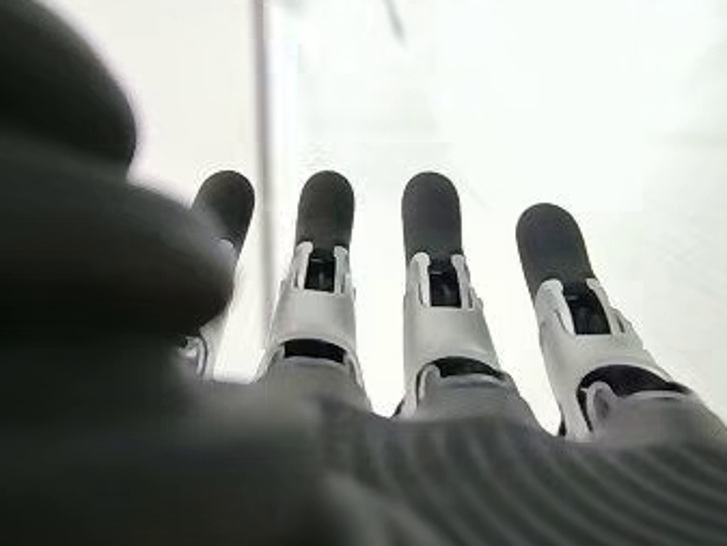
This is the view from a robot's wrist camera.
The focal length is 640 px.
**Question:** Which is the closer of the two, point (x=395, y=26) or point (x=725, y=365)?
**Answer:** Point (x=395, y=26).

**Question:** How distant is point (x=725, y=365) from point (x=669, y=231)? Answer in millimeters.
**Answer:** Roughly 141 millimetres.

**Question:** Any idea how far point (x=574, y=33) is from point (x=395, y=26)? Answer in millimeters.
**Answer:** Roughly 147 millimetres.

**Question:** Quick one: point (x=389, y=240) nearer the lens than point (x=574, y=33)? (yes/no)
**Answer:** No.

**Question:** Depth of point (x=492, y=277) from the viewer? Answer in millimeters.
**Answer:** Roughly 620 millimetres.

